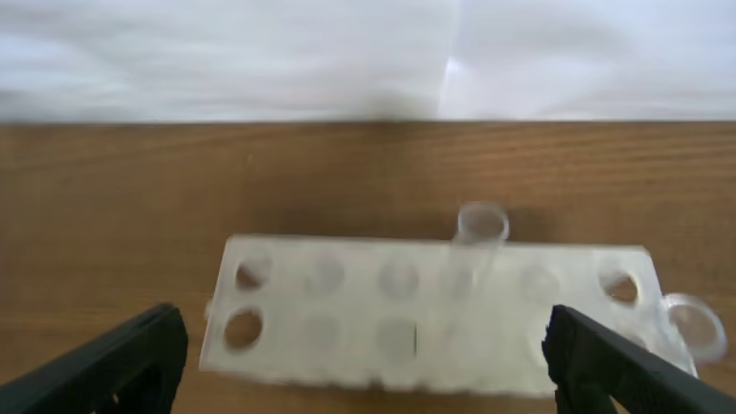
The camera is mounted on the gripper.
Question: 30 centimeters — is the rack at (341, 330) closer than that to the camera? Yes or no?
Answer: yes

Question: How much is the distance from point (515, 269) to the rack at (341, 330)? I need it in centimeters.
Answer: 7.5 centimeters

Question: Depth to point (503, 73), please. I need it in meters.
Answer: 0.270 meters

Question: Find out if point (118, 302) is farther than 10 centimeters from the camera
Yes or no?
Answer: yes

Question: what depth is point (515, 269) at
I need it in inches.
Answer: 6.2 inches

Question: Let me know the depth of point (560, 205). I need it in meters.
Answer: 0.272 meters

